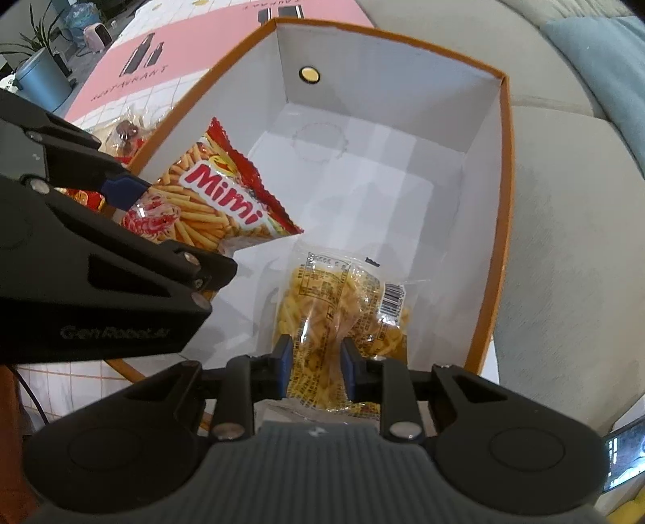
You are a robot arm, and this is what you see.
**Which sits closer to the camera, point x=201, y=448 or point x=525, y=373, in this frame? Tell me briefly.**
point x=201, y=448

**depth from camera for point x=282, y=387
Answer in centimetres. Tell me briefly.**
9.0 centimetres from the camera.

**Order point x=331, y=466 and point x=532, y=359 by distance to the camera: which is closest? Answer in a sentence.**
The nearer one is point x=331, y=466.

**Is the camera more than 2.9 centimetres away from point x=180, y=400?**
Yes

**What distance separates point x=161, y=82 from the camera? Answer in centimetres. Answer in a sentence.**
That's 34.7 centimetres.

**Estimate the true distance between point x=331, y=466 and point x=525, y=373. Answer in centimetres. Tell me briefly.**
About 24.5 centimetres apart.

